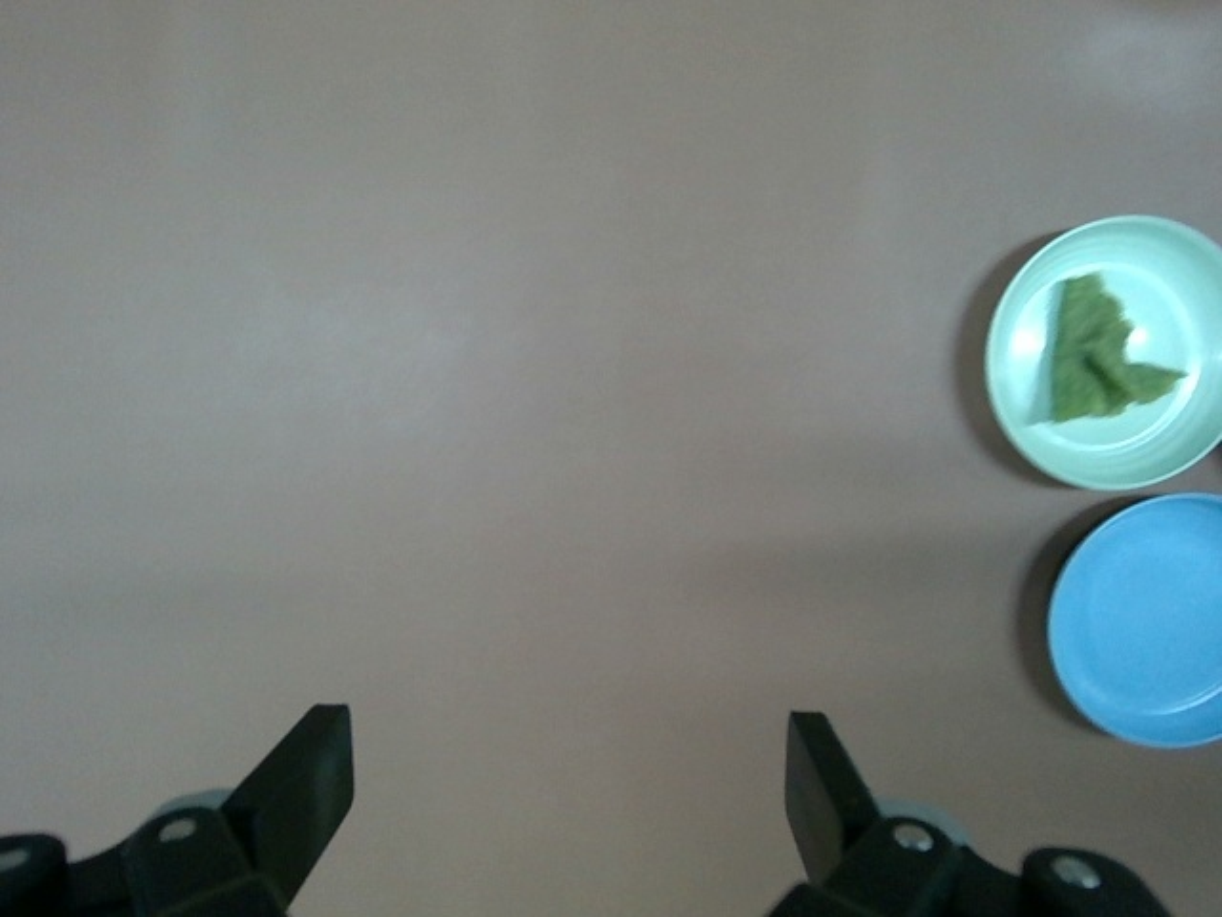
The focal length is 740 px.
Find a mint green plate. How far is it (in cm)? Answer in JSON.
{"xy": [1156, 262], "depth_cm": 54.1}
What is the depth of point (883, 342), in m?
0.56
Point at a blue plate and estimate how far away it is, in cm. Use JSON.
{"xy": [1135, 621], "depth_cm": 57.0}
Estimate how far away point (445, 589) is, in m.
0.58
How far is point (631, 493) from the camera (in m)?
0.57
